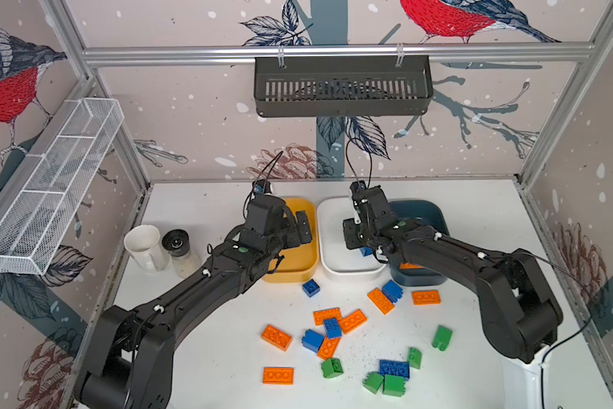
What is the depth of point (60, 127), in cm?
83.9
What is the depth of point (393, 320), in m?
0.946
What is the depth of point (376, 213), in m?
0.774
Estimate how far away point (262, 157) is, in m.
1.217
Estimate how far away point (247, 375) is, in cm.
86.0
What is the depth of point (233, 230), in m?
0.696
